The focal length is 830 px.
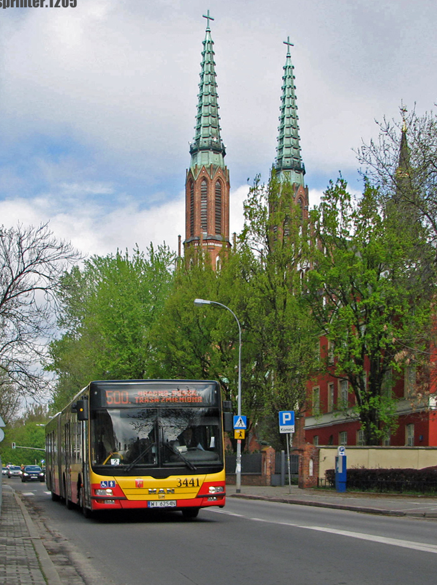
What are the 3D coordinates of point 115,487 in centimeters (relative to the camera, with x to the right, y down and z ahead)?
(-193, 368, 1561)

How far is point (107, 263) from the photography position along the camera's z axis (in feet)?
186

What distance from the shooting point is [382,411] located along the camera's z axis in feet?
126

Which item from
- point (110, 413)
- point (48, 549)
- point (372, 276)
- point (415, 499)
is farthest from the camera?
point (372, 276)

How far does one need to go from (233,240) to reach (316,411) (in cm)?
1331

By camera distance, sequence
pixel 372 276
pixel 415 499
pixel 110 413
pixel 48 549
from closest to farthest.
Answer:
1. pixel 48 549
2. pixel 110 413
3. pixel 415 499
4. pixel 372 276

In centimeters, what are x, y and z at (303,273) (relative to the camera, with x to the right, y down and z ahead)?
(433, -97, 4213)

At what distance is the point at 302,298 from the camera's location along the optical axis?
133 ft

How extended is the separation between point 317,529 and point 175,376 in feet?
101

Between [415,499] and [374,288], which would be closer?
[415,499]

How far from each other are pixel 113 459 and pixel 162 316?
29.2 m

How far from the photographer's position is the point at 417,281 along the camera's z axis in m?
24.6

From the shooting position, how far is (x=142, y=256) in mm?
53808

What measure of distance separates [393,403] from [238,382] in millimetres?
7460

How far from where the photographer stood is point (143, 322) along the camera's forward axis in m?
49.7

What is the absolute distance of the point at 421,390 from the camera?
112 feet

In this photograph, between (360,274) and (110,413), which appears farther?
(360,274)

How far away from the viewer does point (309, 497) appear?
2702cm

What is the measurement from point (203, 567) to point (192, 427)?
702 cm

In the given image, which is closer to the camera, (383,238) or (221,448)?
(221,448)

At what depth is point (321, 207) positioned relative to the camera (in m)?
40.1

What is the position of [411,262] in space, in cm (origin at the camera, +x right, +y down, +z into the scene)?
(583, -90, 2507)

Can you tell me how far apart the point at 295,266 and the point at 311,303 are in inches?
78.6
